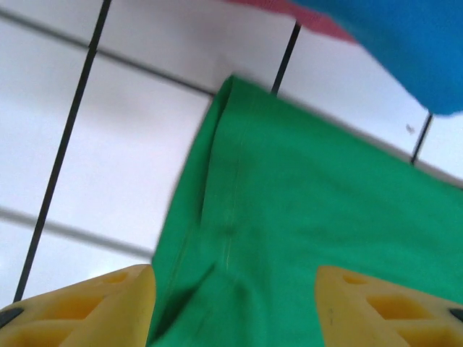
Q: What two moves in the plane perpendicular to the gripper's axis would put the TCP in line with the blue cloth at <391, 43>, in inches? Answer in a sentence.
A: For the TCP to aim directly at the blue cloth at <391, 43>, the required in-plane correction is 2.6 in right and 2.7 in up.
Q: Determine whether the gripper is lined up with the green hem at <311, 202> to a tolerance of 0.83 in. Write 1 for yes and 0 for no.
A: 0
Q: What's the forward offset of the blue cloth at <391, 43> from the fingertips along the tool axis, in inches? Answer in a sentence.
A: The forward offset of the blue cloth at <391, 43> from the gripper's fingertips along the approach axis is 2.5 in.
